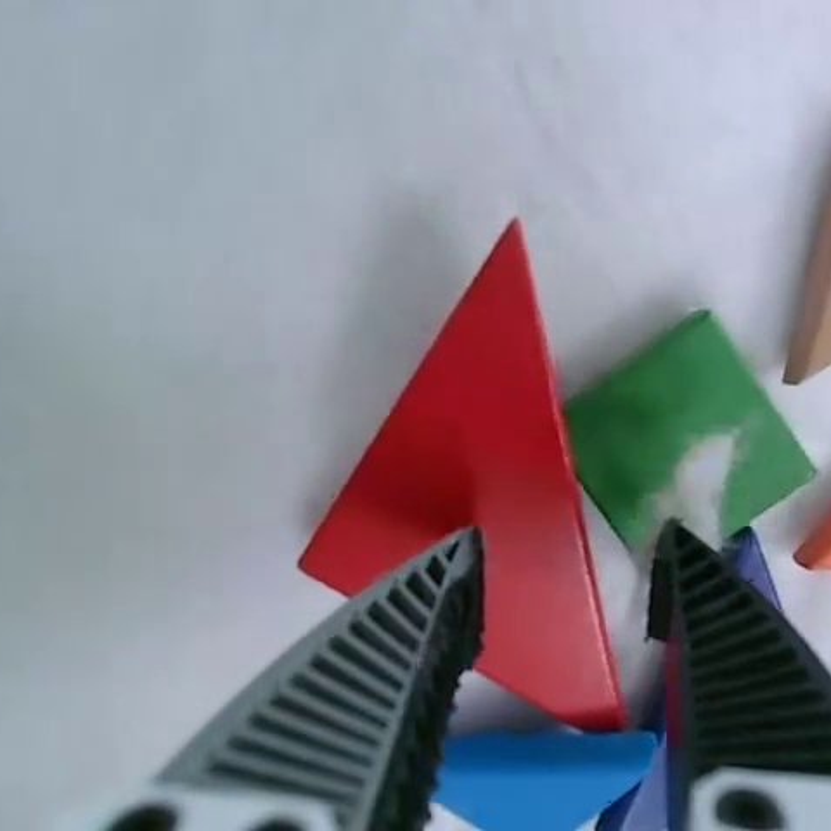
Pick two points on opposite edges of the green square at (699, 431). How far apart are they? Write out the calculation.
True size ≈ 3.5 cm
Opposite edges: (592, 503), (762, 390)
Size in pixels = sqrt((762 - 592)^2 + (503 - 390)^2) = 204 px
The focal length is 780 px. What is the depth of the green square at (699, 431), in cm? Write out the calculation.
Distance = focal length * true size / size in pixels = 780 * 3.5 / 204 = 13.4 cm
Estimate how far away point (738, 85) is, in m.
0.136
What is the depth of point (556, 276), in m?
0.137
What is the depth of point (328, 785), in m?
0.079
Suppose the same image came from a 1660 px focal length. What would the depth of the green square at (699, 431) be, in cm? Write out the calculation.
Distance = focal length * true size / size in pixels = 1660 * 3.5 / 204 = 28.5 cm
